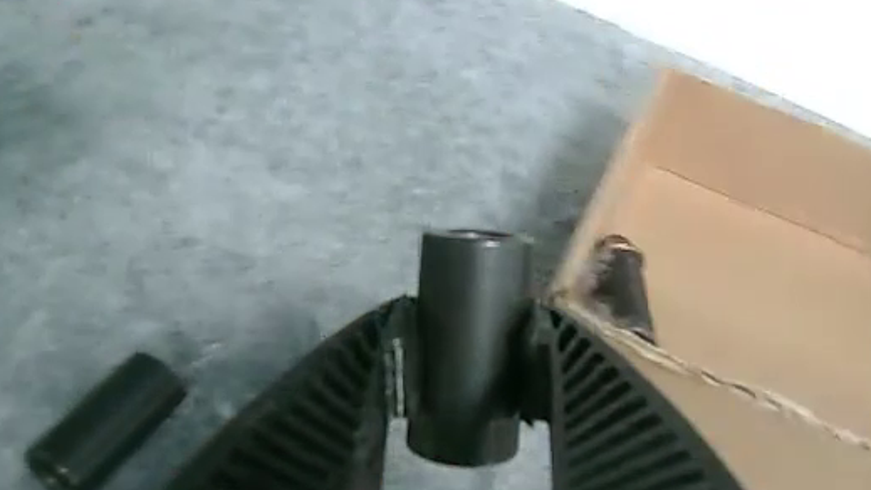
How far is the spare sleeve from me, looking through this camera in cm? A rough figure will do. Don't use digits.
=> Nineteen centimetres.
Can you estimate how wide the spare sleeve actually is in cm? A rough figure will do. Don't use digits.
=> Two centimetres.
